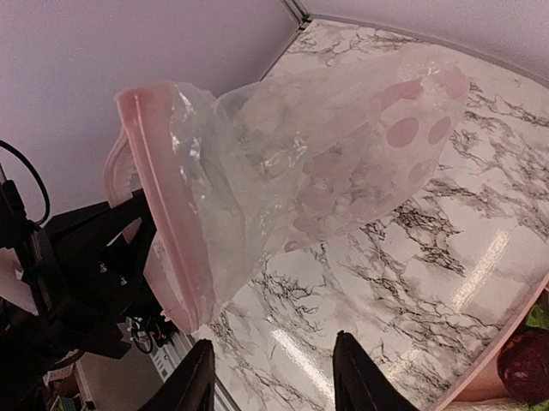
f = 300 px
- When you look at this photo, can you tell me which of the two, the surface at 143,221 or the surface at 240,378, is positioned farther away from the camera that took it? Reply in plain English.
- It's the surface at 240,378.
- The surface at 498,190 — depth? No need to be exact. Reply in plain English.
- Maybe 30 cm.
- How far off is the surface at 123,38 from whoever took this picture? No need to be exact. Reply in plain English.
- Somewhere near 48 cm.
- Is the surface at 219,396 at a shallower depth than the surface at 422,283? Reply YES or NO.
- NO
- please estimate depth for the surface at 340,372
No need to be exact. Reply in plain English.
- Looks like 8 cm.
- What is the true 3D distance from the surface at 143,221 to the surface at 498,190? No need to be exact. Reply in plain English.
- Approximately 40 cm.
